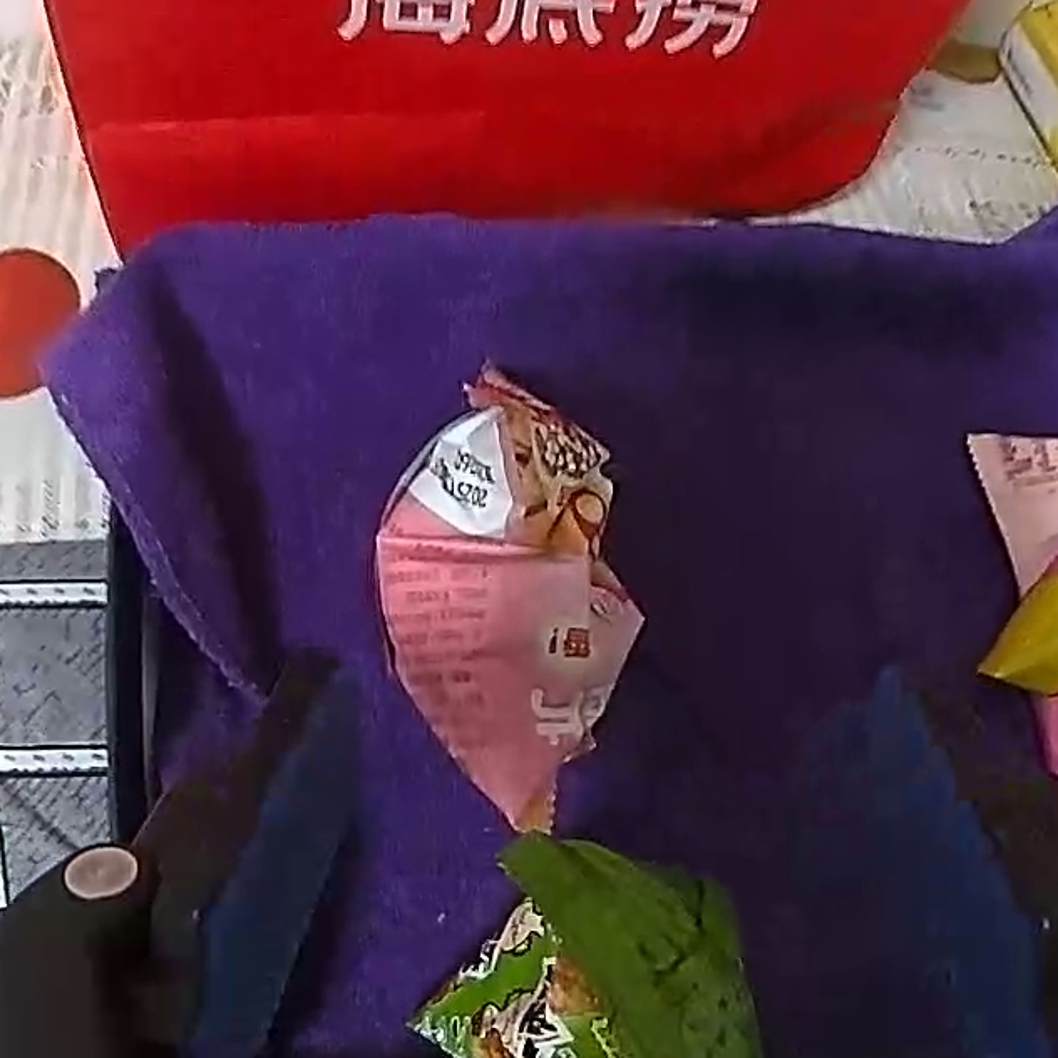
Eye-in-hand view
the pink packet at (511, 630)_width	5.5 cm
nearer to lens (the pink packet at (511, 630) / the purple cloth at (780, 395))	the pink packet
